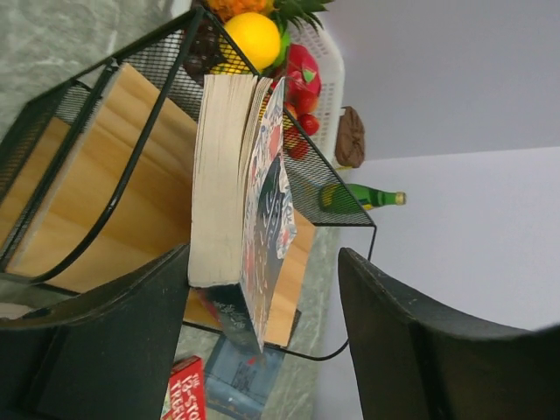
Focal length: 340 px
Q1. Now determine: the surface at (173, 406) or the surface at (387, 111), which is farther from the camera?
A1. The more distant is the surface at (387, 111).

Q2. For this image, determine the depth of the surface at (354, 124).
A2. The camera is 67 cm from the surface at (354, 124).

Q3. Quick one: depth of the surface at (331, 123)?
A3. That's 62 cm.

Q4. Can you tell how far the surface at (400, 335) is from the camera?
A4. Looks like 7 cm.

